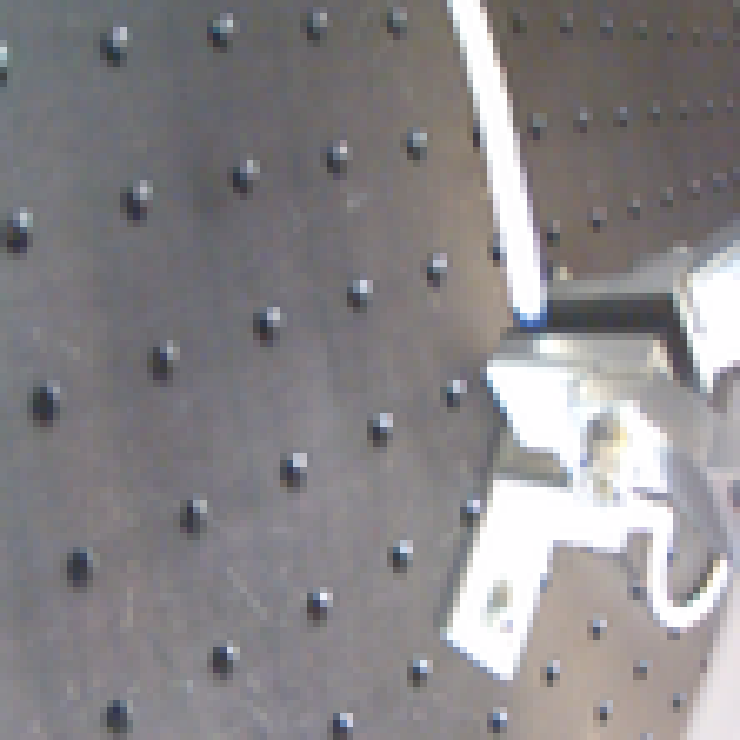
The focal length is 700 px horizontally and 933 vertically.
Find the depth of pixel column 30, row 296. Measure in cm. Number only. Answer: 12.1
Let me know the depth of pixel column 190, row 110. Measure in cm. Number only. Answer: 14.0
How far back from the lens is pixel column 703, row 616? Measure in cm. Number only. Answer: 26.8
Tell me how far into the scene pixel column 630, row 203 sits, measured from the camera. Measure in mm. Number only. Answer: 234
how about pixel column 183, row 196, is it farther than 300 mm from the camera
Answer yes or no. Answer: no
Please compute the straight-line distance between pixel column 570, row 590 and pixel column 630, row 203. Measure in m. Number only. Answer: 0.103
